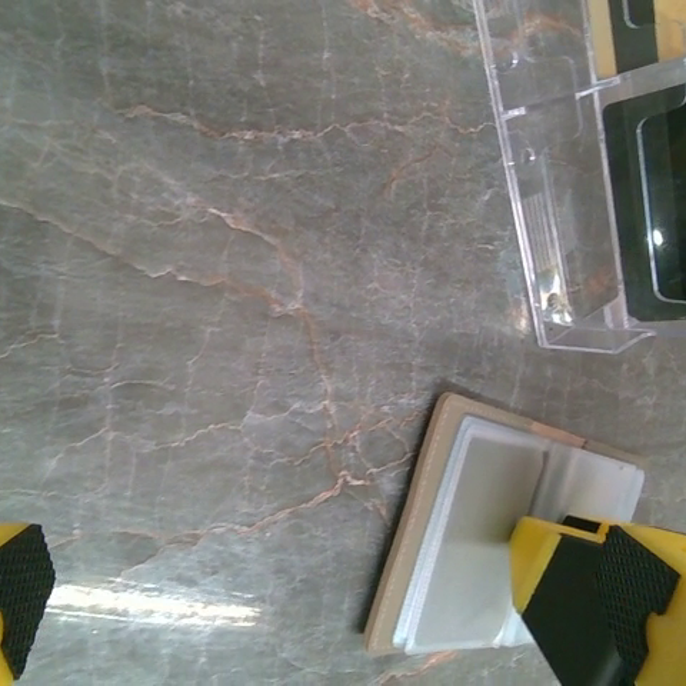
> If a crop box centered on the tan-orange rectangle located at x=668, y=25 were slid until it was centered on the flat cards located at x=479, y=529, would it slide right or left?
Left
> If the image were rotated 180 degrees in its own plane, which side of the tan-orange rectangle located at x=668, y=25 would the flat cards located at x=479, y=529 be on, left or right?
Right
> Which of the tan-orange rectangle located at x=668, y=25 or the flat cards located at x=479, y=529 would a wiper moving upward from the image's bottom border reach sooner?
The flat cards
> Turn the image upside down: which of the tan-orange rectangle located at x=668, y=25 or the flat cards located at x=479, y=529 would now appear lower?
The tan-orange rectangle
